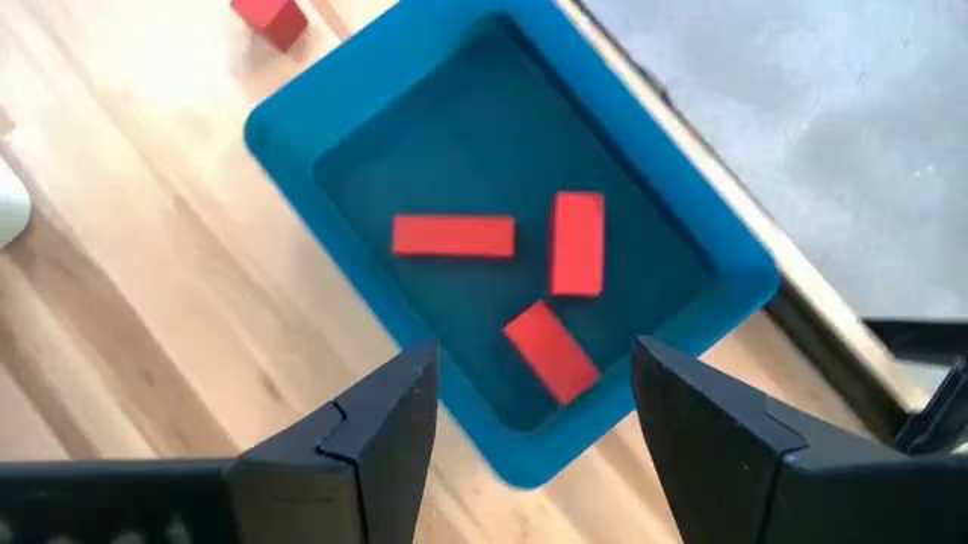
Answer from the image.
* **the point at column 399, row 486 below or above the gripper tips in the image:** below
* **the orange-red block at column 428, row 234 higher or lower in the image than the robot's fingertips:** higher
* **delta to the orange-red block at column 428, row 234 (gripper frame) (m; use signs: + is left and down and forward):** 0.05, 0.03, 0.20
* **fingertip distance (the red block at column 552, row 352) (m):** 0.20
